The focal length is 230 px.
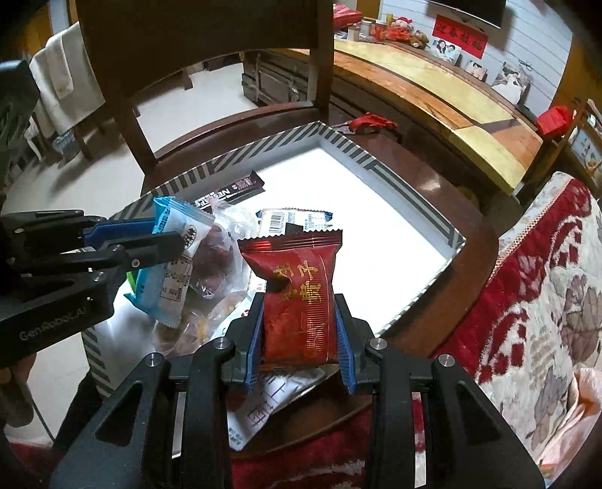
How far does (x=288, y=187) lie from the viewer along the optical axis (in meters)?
0.245

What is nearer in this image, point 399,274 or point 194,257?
point 194,257

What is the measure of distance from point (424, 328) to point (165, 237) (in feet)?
0.676

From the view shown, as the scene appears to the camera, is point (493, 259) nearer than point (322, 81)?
Yes

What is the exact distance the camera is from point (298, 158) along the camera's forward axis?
0.271m

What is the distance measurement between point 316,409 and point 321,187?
0.213 metres

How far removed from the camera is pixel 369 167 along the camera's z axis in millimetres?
235

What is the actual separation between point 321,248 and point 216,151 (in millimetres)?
259

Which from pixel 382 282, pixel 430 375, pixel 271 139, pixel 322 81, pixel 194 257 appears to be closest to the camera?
pixel 430 375

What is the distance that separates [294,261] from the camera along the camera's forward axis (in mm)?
106

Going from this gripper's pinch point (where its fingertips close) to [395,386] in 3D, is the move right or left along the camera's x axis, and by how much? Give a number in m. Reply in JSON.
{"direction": "right", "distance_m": 0.028}

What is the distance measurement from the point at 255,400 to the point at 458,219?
0.276 m

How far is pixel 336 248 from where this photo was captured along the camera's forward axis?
11.3 centimetres

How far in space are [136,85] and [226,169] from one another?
0.591 feet

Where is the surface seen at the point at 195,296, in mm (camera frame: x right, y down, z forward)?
(-75, 37, 156)

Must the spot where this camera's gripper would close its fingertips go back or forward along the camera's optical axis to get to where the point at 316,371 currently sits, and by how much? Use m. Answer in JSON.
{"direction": "back", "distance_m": 0.022}

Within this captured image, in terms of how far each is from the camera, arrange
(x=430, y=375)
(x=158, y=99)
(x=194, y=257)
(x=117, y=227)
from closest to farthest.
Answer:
1. (x=430, y=375)
2. (x=117, y=227)
3. (x=194, y=257)
4. (x=158, y=99)

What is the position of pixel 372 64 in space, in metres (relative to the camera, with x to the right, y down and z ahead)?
(0.224, -0.549, 0.515)

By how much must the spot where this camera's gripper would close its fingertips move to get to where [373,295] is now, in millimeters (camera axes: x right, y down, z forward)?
(62, 4, 55)

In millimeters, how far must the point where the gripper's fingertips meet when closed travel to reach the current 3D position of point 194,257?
83

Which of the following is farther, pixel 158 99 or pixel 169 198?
pixel 158 99

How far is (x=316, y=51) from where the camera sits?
27.3 cm

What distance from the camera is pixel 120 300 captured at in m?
0.171

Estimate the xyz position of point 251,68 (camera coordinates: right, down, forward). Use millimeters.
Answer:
(-249, -966, 966)

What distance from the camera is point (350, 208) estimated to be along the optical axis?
0.232 metres

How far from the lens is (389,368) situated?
63mm

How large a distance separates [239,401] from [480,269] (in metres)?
0.258
